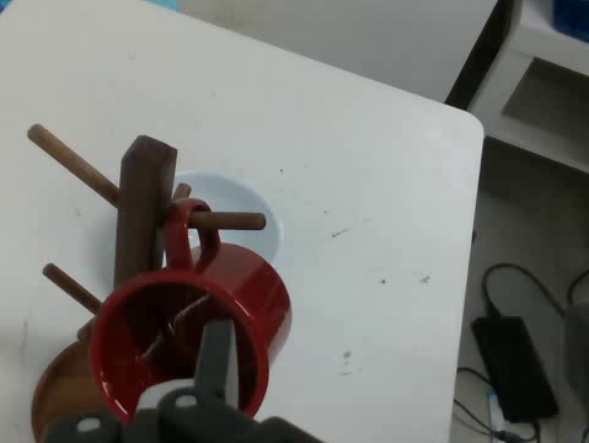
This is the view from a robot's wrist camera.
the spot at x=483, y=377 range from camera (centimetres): 137.9
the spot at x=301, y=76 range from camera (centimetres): 92.3
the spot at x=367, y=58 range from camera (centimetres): 139.9
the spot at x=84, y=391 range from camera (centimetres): 58.8
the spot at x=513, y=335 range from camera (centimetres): 142.1
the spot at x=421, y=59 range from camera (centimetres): 138.4
